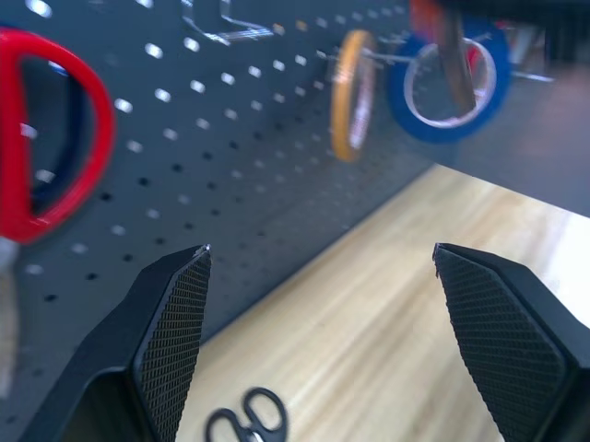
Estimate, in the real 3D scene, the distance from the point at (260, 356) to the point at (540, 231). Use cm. I'd say 40.7 centimetres.
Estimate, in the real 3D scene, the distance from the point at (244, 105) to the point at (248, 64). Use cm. I'd say 2.7 centimetres.
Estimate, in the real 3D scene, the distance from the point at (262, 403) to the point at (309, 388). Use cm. I'd say 4.1 centimetres.
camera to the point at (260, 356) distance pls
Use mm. Roughly 329 millimetres.
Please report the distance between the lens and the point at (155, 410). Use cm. Roughly 6.3 centimetres.
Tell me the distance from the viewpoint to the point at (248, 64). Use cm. The camera is 23.9 centimetres from the point at (248, 64).
